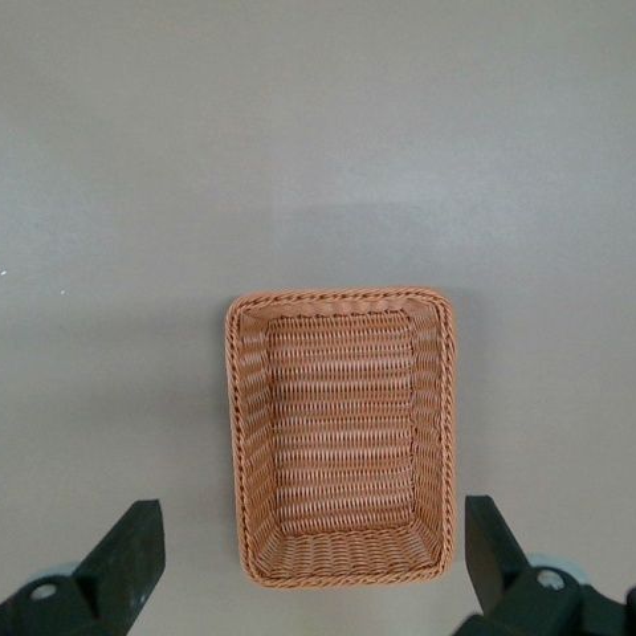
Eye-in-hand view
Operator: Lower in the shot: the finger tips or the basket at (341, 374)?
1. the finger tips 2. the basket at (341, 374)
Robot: 1.
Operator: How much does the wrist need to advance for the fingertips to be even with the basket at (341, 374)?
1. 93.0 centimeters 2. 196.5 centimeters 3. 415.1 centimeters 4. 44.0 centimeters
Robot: 4.
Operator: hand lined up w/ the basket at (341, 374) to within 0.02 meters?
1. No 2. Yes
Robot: 1.
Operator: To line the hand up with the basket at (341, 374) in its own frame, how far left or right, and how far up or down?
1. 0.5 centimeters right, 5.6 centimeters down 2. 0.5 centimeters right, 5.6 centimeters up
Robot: 1.
